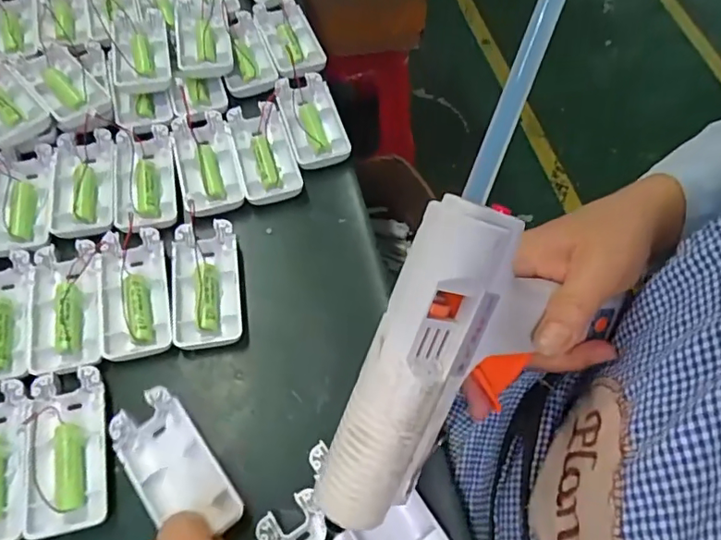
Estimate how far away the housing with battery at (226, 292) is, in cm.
37.4
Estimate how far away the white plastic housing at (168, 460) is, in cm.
32.0
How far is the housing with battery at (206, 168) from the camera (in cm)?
42.8
